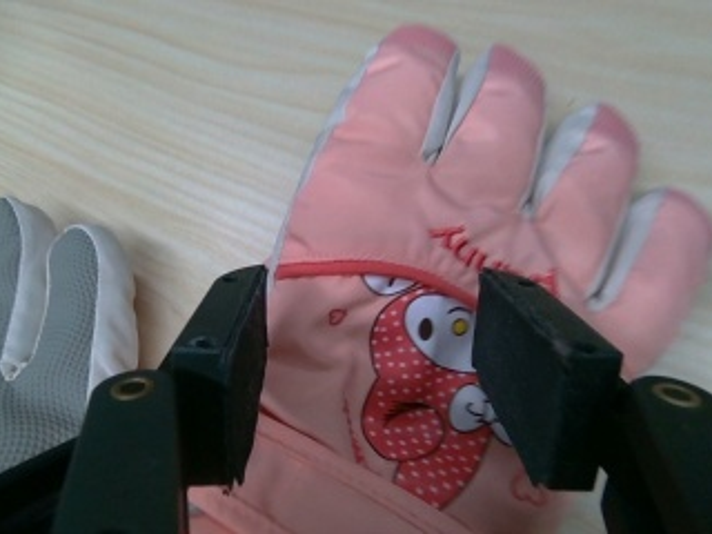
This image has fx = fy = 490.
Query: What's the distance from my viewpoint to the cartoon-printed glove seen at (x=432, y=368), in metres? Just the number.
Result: 0.111
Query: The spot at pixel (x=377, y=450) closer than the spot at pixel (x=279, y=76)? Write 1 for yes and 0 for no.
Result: 1
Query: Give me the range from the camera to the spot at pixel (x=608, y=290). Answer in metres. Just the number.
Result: 0.123
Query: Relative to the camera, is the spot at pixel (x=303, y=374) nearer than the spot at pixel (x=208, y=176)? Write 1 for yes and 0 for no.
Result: 1
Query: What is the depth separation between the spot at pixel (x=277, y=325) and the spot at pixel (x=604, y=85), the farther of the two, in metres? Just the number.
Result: 0.069
